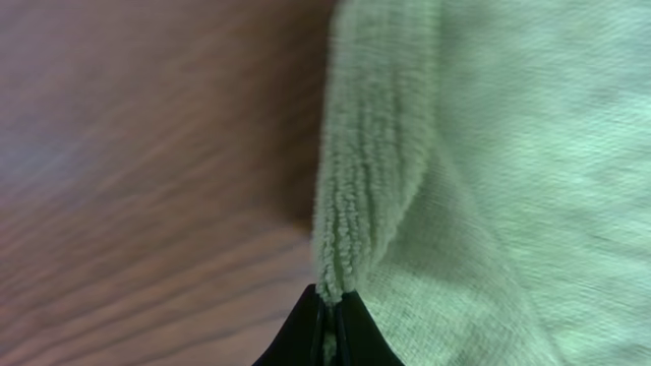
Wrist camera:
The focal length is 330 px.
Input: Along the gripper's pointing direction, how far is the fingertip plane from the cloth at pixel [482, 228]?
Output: Roughly 2.3 cm
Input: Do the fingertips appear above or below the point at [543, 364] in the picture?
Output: Above
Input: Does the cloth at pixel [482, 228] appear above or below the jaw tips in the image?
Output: Above
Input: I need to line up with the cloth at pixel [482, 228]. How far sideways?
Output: 5.3 cm to the right
